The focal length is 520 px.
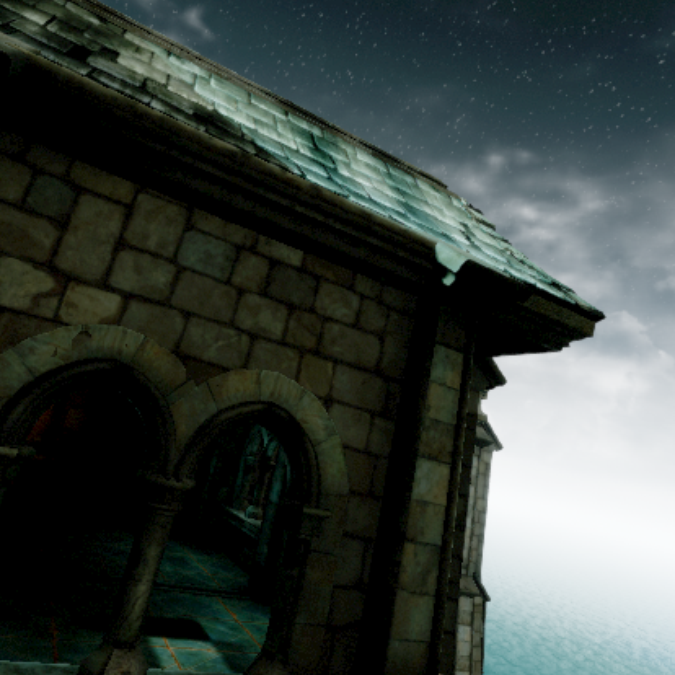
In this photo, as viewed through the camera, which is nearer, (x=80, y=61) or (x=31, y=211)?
(x=31, y=211)

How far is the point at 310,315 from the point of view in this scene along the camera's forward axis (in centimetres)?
393

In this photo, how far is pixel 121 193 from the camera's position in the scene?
3.27 meters

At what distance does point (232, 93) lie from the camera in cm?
483

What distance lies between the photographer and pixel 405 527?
3940 millimetres

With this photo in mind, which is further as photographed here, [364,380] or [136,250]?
[364,380]

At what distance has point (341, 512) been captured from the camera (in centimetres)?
391

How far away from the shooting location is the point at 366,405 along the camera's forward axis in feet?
13.5

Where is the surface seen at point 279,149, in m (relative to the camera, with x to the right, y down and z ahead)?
(-0.51, -1.68, 4.44)

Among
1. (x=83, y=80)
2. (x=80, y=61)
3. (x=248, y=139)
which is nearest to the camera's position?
(x=83, y=80)

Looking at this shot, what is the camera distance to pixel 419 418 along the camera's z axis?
410cm

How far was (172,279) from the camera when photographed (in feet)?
11.2

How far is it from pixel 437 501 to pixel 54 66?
3.97m

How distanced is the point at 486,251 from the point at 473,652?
1697 centimetres

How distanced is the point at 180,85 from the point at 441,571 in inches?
176

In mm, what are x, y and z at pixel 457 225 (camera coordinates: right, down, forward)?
(1295, -1248, 5707)

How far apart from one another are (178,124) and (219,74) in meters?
2.16

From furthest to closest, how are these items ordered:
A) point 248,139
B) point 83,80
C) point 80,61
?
point 248,139
point 80,61
point 83,80

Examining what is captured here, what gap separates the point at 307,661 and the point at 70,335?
263 cm

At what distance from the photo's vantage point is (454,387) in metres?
4.35

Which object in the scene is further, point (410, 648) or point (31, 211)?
point (410, 648)

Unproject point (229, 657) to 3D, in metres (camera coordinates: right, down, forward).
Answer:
(-1.35, 3.85, 6.72)

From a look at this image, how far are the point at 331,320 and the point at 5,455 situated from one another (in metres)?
2.28
